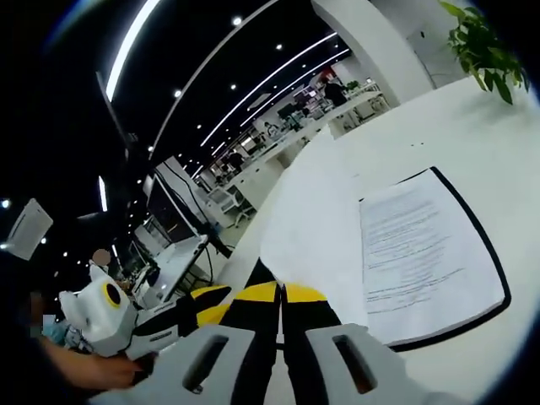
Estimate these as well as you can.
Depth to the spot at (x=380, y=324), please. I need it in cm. roughly 14.3 centimeters
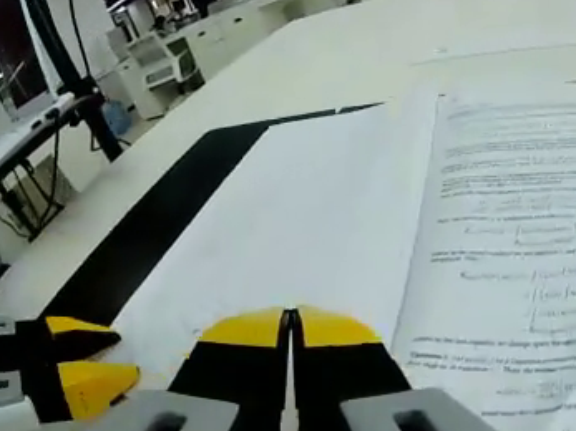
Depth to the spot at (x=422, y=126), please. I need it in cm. roughly 24.6 centimeters
